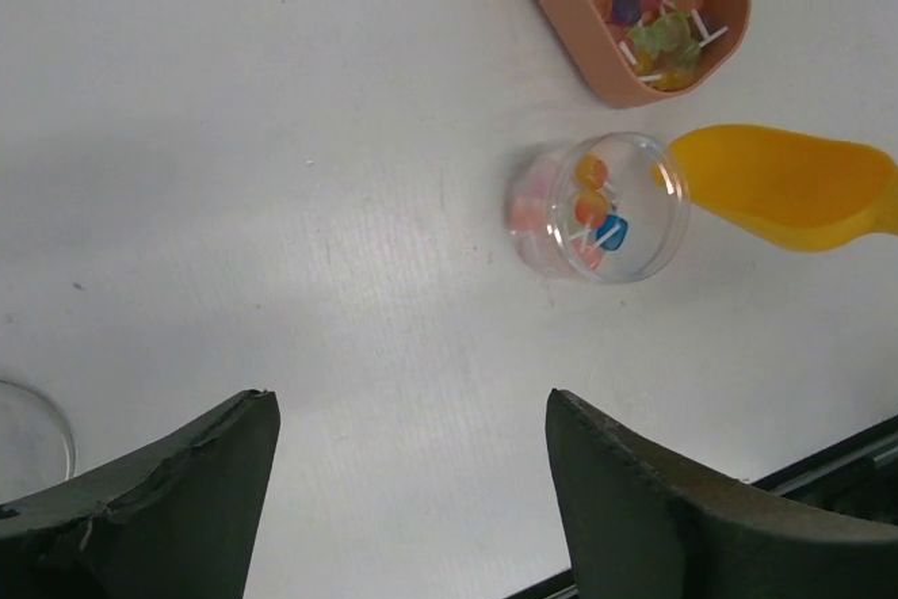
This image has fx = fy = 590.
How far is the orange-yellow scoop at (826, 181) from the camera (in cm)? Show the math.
Actual size ≈ 5.6 cm
Endpoints: (814, 249), (834, 141)
Size in the image = √((834 − 814)² + (249 − 141)²) = 110 px
Depth = focal length × actual size ÷ size in the image = 590 × 5.6 ÷ 110 = 30.0 cm
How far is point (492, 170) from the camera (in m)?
0.36
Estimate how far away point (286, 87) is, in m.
0.32
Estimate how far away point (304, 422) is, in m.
0.34
